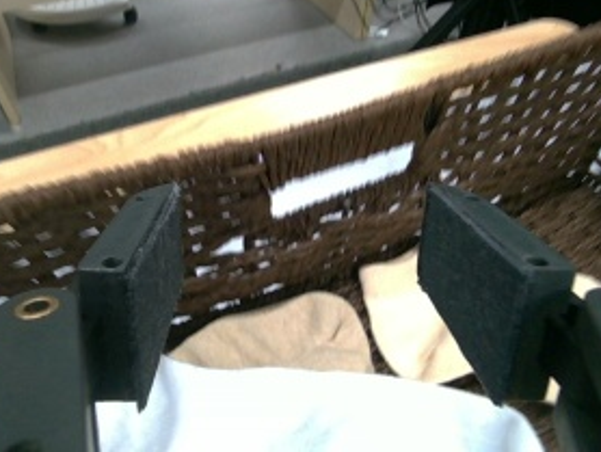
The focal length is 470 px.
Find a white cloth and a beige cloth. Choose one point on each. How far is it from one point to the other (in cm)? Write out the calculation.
White cloth: at (247, 409), depth ≈ 18.5 cm
Beige cloth: at (301, 334), depth ≈ 22.9 cm
Difference in the image plane ≈ 3.1 cm
Depth difference = 22.9 - 18.5 = 4.4 cm
Total distance = √(difference in the image plane² + depth difference²) = √(3.1² + 4.4²) = 5.4 cm
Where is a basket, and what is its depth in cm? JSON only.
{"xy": [567, 128], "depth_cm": 26.0}
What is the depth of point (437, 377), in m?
0.212
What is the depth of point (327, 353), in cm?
22.0
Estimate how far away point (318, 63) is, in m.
1.530
